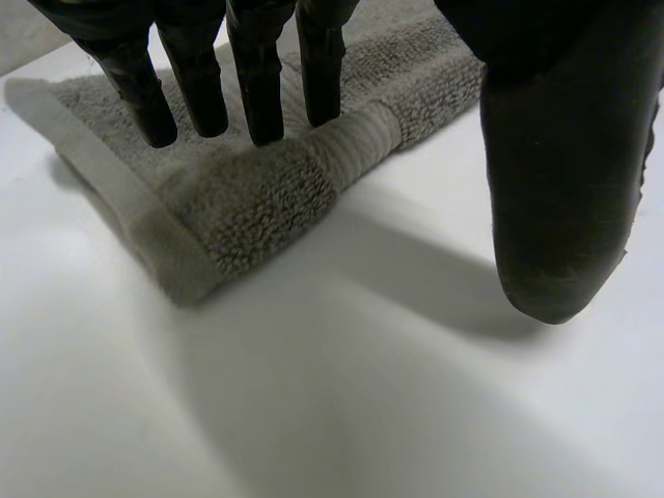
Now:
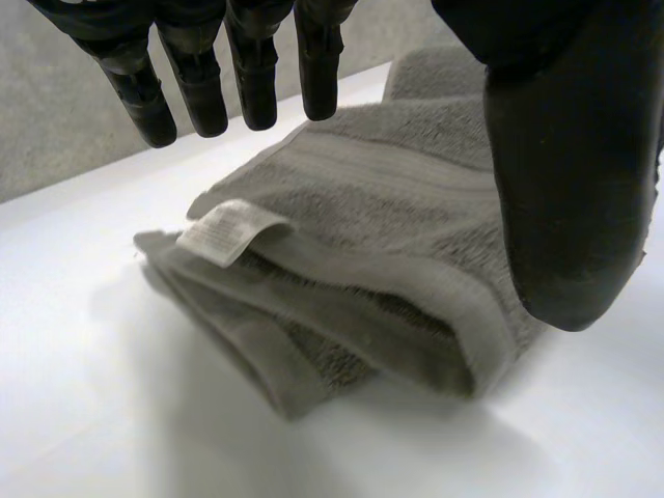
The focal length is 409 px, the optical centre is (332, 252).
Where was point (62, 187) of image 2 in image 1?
[47, 60]
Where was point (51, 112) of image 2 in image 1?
out of view
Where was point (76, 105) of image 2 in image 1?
out of view
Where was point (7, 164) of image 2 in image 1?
out of view
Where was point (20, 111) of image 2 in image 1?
out of view
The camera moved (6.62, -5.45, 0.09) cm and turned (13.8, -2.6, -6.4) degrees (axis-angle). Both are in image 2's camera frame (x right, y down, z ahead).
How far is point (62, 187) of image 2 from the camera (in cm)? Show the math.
Match in image 1: (47, 60)
Lens distortion: small
With the camera's turn undone = (47, 60) rotated by (-13.8, 2.6, 6.4) degrees = (111, 148)
Shift in x = 111 - 62 = 49 px
Pixels from centre = 111 - 332 = -221 px
Depth = (focal length * move right - pixels from centre * move ahead) / shift = (409 * 6.62 - (-221) * 0.09) / 49 = (2707.58 - (-19.89)) / 49 = 2727.47 / 49 = 55.7 cm
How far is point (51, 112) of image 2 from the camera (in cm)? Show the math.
Match in image 1: out of view, so can't triangulate
Depth by eye: about 56.4 cm
